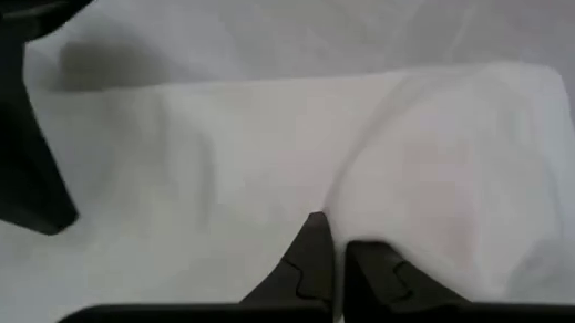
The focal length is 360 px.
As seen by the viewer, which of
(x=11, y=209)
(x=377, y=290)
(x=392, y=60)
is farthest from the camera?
(x=392, y=60)

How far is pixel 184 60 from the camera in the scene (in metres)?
0.206

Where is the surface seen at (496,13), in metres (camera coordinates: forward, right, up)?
(0.209, 0.124, 0.088)

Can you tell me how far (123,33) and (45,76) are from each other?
0.159ft

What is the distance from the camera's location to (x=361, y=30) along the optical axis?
0.209m

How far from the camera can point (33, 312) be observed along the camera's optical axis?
16.1 cm

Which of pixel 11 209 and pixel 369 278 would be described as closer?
pixel 369 278

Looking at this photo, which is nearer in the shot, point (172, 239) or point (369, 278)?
point (369, 278)

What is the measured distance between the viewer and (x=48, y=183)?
0.138 meters

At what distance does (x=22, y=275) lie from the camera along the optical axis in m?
0.167

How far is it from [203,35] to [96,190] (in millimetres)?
104

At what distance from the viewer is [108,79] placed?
0.203 m

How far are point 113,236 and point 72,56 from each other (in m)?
0.109

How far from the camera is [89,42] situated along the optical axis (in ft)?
0.698

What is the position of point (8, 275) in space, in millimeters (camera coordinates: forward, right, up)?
(167, -128, -53)

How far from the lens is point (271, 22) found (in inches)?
8.41

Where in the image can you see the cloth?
(386, 208)

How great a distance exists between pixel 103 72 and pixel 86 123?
1.27 inches
